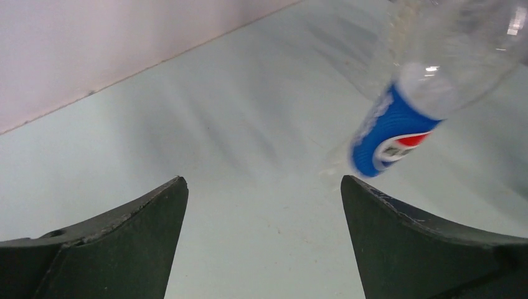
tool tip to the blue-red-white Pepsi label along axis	2 inches
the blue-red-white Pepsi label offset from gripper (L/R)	4 inches to the right
